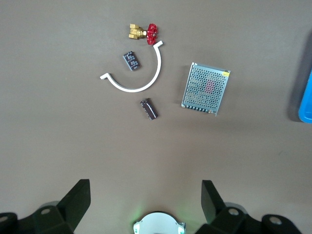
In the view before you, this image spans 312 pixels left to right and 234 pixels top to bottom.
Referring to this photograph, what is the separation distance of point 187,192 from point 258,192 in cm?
24.8

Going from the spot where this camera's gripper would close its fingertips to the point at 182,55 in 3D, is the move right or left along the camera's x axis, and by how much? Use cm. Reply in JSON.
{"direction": "right", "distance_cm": 7.9}

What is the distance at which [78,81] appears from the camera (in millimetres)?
561

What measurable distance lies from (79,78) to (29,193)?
0.481 metres

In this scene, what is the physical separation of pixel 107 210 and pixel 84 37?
59.5 cm

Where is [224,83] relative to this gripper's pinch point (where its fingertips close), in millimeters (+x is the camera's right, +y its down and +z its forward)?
(191, -159, 341)

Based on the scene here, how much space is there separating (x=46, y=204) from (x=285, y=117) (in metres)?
0.877

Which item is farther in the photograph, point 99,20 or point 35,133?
point 35,133

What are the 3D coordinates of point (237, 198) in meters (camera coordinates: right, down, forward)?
(0.279, 0.277, 0.658)

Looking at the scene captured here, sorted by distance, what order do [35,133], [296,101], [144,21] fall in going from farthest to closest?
[35,133]
[296,101]
[144,21]

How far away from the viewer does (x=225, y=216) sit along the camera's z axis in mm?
101

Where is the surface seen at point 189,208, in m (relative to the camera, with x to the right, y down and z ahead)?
(0.115, 0.325, 0.680)

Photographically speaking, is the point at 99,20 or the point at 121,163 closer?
the point at 99,20

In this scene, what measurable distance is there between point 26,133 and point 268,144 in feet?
2.566

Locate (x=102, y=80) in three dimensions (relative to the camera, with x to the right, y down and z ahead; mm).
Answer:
(-162, -115, 557)

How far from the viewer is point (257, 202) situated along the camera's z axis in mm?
660

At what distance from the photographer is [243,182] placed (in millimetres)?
637

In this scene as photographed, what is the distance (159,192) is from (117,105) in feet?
1.109

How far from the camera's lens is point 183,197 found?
0.666m

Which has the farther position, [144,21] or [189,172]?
[189,172]

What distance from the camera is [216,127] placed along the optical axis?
58.4cm

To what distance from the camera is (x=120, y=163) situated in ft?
2.086

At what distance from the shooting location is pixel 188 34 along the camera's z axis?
0.510 metres

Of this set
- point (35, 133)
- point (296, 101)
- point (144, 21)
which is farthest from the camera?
point (35, 133)

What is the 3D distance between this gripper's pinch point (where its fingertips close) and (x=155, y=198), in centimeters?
55.4

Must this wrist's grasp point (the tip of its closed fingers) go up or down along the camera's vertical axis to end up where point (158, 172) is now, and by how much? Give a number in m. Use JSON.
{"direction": "down", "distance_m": 0.118}

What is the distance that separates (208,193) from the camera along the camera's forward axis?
0.129m
